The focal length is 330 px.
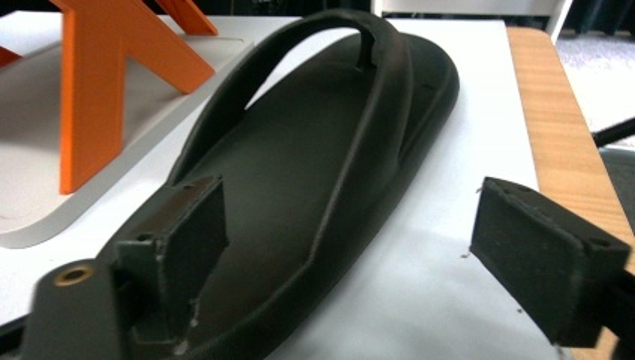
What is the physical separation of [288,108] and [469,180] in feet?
0.375

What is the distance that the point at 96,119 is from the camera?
0.596 feet

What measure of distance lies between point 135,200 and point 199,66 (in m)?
0.119

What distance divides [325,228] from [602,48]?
6.902ft

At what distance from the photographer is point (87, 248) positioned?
0.162 meters

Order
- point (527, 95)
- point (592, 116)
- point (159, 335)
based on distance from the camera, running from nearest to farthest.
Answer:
point (159, 335), point (527, 95), point (592, 116)

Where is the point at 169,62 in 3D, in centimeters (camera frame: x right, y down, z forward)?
(-10.2, -8.1, 22.5)

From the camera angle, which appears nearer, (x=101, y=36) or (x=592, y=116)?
(x=101, y=36)

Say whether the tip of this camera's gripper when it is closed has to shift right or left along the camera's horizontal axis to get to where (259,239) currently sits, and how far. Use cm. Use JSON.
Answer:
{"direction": "left", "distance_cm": 3.2}

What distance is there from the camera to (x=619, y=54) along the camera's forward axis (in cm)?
150.8

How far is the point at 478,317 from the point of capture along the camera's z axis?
0.124 m

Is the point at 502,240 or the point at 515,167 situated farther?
the point at 515,167

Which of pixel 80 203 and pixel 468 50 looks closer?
pixel 80 203

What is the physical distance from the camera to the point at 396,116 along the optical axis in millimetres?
149

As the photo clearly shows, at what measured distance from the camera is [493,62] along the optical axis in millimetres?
272

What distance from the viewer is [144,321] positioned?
0.217ft

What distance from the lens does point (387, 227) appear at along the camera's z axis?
15.8 centimetres

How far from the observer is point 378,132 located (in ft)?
0.456

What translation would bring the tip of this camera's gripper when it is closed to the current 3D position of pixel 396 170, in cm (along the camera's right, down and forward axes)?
(2.7, -1.1, 3.6)

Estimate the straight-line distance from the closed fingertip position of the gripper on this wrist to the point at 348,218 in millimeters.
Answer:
18

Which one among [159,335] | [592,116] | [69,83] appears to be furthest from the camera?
[592,116]

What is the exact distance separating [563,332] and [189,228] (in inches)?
3.30

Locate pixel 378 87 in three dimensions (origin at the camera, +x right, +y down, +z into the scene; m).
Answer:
(0.027, -0.041, 0.145)

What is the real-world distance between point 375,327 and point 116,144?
178 millimetres

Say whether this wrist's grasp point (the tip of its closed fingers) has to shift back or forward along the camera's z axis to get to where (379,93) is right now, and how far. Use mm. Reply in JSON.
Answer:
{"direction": "forward", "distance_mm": 31}

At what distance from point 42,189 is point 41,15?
49.7cm

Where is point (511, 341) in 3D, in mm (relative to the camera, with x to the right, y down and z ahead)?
(70, 58, 117)
